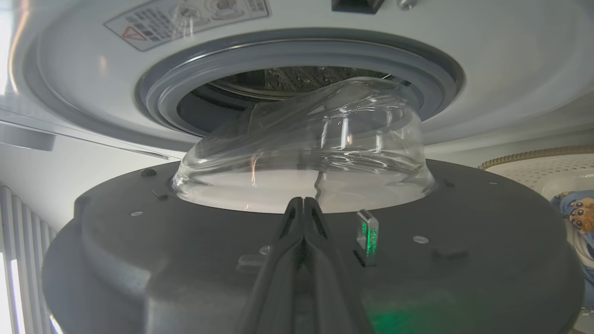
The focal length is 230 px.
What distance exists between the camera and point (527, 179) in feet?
1.30

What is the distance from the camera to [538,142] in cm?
33.0

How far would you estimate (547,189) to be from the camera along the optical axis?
0.40 meters

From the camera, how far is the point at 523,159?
332 mm

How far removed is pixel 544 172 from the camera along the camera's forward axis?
376 mm

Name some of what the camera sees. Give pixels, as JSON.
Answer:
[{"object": "grey gasket", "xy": [153, 92]}, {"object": "glass bowl", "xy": [301, 148]}]
